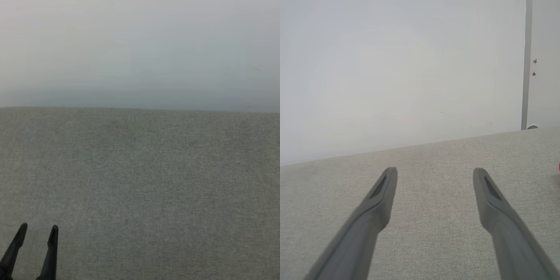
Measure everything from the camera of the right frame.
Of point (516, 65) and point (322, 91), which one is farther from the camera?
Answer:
point (322, 91)
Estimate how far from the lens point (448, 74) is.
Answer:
0.564 meters
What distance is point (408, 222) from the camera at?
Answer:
0.264 meters
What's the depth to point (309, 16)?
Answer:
0.516 meters
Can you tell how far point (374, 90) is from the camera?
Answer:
0.610 meters
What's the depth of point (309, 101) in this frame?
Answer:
0.644 meters
